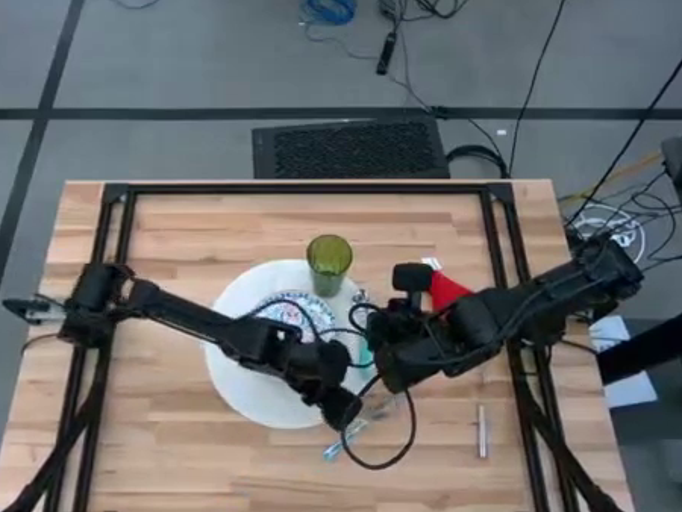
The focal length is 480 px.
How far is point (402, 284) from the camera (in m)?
0.718
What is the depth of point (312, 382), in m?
0.794
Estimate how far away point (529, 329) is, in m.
0.905
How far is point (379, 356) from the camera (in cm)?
63.4
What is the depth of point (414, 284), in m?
0.719
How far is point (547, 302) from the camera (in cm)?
58.7
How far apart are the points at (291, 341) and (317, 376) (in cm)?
6.6
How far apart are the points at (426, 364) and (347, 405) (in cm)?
20.4
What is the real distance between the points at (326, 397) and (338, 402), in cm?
3.4
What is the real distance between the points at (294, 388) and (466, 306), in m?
0.334
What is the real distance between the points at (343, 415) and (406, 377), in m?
0.202
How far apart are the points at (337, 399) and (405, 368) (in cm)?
22.5
